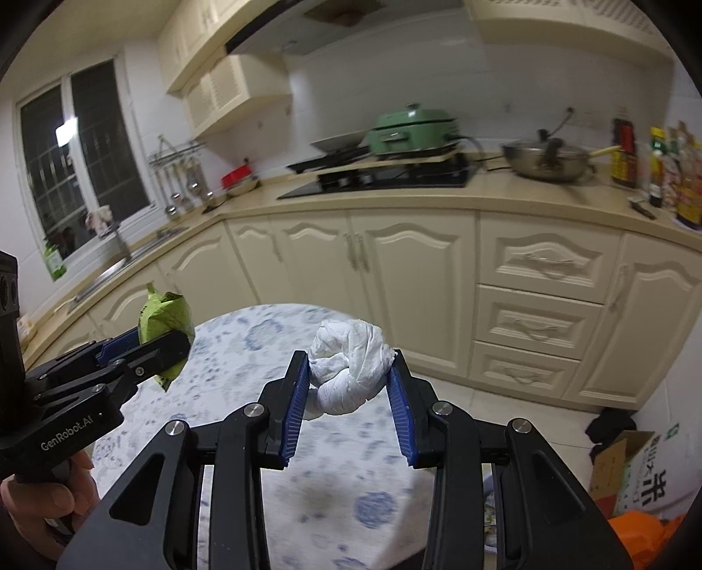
**Range to the green pot seen at (412, 127)? Answer in millimeters. Roughly is fine.**
670

**What's the camera depth reading for the spot at (306, 75)? Answer in millimeters. Roughly is fine.**
1180

**For this image, is the steel wok seen at (547, 159) less than 330mm away from the camera? Reply YES or NO.**
NO

**Quick one: depth of the black stove seen at (386, 180)? Answer in millimeters. Roughly is fine.**
893

**please estimate depth for the spot at (542, 377)
Answer in millimeters. Roughly is fine.**
746

**Please tell me the depth of the white crumpled tissue ball seen at (345, 369) as seen from the camera. Answer in millimeters. Roughly is fine.**
124

**what depth is the spot at (482, 407) at
Answer in millimeters. Roughly is fine.**
926

